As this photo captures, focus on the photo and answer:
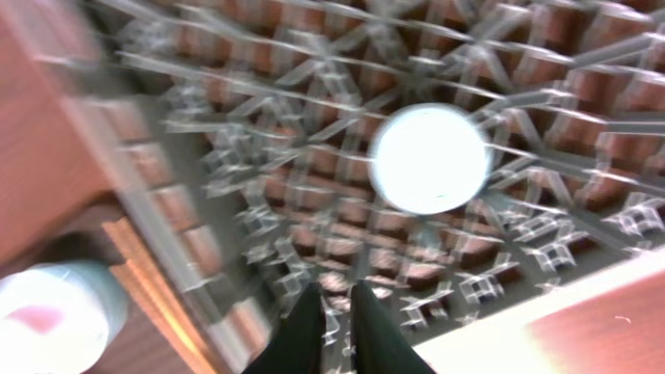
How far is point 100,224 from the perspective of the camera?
0.369m

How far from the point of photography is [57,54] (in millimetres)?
234

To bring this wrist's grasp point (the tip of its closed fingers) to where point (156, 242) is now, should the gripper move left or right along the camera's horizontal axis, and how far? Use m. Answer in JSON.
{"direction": "left", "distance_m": 0.126}

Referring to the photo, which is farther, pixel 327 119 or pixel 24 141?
pixel 24 141

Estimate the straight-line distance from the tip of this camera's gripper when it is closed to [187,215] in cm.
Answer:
20.4

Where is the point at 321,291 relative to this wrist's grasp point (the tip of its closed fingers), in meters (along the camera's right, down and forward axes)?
(-0.008, 0.068, 0.234)

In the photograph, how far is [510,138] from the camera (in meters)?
0.275

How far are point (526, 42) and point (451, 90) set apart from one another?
0.212 feet

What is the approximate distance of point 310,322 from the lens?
70 mm

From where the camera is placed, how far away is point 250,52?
29.8 centimetres

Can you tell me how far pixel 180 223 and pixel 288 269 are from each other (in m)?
0.117

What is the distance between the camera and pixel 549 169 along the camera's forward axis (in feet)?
0.860

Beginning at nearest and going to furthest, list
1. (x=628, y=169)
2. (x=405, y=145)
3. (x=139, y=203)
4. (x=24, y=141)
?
(x=405, y=145) → (x=139, y=203) → (x=628, y=169) → (x=24, y=141)

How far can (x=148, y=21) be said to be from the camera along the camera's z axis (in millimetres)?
301

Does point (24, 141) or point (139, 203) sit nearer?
point (139, 203)

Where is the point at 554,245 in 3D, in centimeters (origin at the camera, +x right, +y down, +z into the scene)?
(18.4, 4.9, 27.4)

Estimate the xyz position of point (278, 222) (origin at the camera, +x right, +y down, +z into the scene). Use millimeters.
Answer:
(-48, 35, 319)

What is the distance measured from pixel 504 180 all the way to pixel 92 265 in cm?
42.2

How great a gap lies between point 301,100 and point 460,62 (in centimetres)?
13.2

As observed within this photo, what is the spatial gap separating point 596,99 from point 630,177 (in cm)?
6.7

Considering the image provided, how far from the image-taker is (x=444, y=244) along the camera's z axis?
0.301 meters

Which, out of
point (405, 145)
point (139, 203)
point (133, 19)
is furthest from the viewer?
point (133, 19)

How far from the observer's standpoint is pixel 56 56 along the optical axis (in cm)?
23.3

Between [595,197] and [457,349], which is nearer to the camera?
[595,197]

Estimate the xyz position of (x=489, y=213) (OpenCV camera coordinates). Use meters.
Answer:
(0.133, 0.023, 0.279)

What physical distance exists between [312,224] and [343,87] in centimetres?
12.8

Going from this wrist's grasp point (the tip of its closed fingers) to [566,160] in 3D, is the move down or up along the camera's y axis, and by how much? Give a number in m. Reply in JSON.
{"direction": "up", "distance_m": 0.052}
